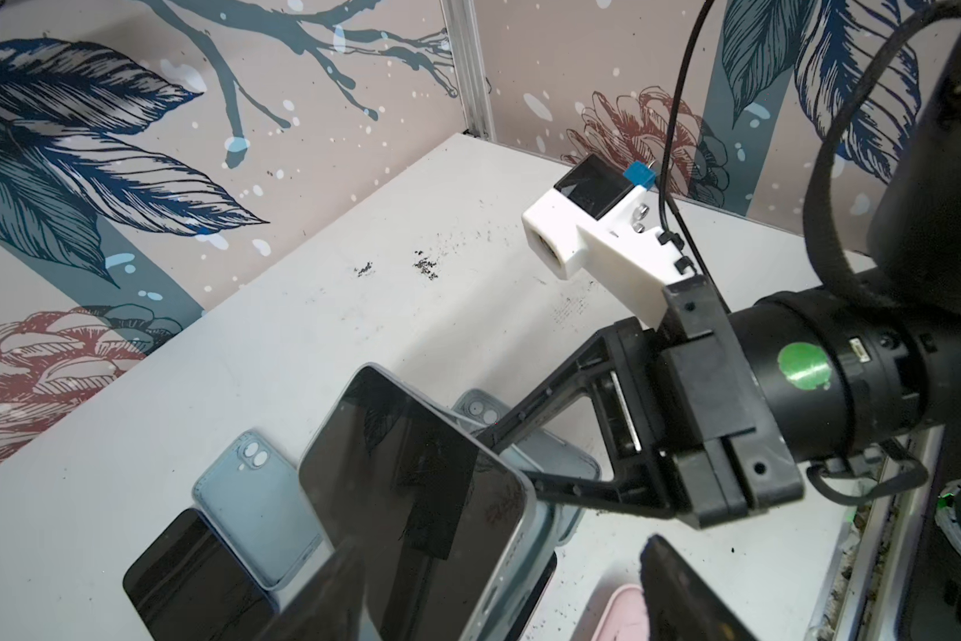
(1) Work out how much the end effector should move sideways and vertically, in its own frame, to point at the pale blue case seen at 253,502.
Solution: 23.2 centimetres left / 21.7 centimetres down
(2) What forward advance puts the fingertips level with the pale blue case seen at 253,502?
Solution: approximately 20.7 centimetres
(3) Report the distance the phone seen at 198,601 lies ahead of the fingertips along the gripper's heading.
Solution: approximately 13.7 centimetres
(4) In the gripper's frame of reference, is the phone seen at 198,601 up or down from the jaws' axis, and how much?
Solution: 24.4 centimetres down
